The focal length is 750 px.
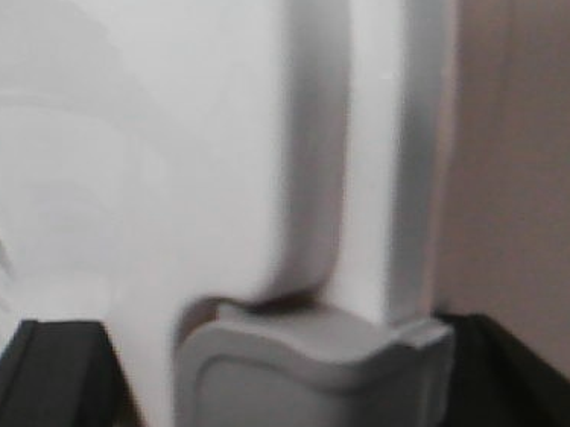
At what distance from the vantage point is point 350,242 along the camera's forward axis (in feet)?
0.305

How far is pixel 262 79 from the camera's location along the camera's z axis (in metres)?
0.084

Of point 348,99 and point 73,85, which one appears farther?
point 73,85

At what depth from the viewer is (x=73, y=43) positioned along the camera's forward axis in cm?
10.7

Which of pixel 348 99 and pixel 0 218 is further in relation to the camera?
pixel 0 218

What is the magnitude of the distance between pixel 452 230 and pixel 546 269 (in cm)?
3.9

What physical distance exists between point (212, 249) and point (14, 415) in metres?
0.030

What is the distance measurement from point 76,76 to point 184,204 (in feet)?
0.090

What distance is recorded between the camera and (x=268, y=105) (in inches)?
3.33

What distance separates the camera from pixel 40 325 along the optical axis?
108 millimetres

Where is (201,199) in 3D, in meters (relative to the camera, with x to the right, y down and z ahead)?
(-0.011, -0.002, 0.096)

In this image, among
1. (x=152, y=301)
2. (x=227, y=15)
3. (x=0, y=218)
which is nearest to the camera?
(x=227, y=15)

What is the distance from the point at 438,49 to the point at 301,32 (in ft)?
0.054

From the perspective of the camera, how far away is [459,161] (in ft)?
0.320

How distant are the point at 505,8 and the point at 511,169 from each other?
26 mm

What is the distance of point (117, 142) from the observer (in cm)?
10.7

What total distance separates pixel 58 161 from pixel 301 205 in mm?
47

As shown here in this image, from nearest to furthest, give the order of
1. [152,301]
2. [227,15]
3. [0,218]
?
[227,15], [152,301], [0,218]

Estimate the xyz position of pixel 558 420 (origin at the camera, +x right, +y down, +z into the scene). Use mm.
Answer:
(30, 22, 85)

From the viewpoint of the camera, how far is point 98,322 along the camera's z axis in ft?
0.373

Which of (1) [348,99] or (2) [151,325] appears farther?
(2) [151,325]

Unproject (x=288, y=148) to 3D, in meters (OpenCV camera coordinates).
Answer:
(0.000, -0.008, 0.086)

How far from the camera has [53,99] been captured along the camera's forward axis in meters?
0.113
